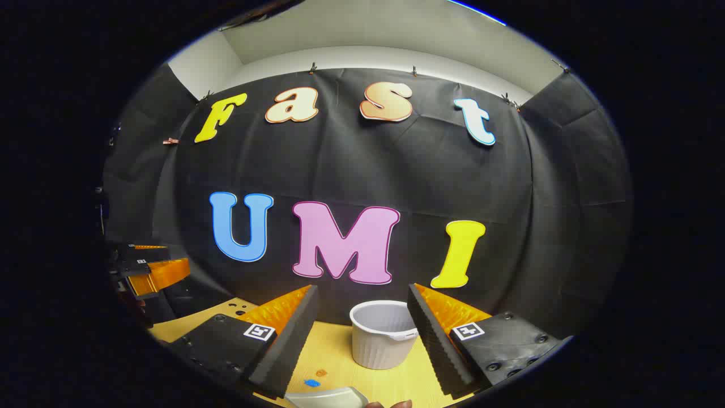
The picture puts the bin at pixel (384, 336) at a depth of 319mm.
Measured from the camera, the surface at (394, 87) is 554mm away.
Measured point to point, the surface at (500, 146) and the bin at pixel (384, 336) are 836mm apart.
The straight-line distance between the surface at (445, 188) and the surface at (455, 190) is 38mm.
The surface at (412, 251) and the surface at (394, 87) sit about 704mm from each other.
